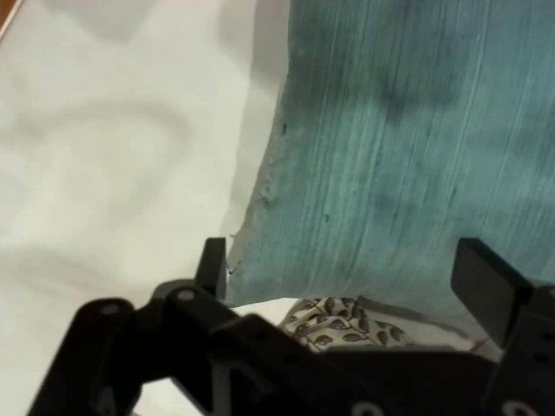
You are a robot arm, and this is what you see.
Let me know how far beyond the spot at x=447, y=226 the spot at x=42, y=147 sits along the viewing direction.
approx. 0.082m
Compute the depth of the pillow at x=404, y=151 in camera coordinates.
approx. 0.303m
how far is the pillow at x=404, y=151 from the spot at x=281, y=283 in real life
approx. 0.140m
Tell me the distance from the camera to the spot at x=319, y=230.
approx. 0.322m
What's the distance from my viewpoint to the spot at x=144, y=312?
approx. 0.114m
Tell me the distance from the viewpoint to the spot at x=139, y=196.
approx. 0.417m
